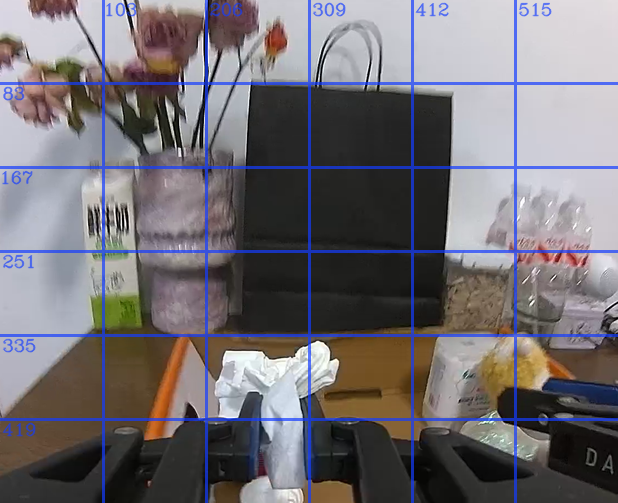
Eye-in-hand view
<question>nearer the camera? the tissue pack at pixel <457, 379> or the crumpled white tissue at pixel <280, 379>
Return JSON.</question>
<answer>{"result": "crumpled white tissue"}</answer>
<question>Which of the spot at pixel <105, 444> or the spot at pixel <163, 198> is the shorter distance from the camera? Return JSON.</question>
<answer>{"result": "spot at pixel <105, 444>"}</answer>
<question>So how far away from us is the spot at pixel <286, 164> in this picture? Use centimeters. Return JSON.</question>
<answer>{"result_cm": 50}</answer>
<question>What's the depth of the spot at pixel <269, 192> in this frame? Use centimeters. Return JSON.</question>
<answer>{"result_cm": 50}</answer>
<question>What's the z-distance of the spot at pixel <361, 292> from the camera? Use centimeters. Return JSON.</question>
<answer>{"result_cm": 53}</answer>
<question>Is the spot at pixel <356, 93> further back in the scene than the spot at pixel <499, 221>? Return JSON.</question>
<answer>{"result": false}</answer>
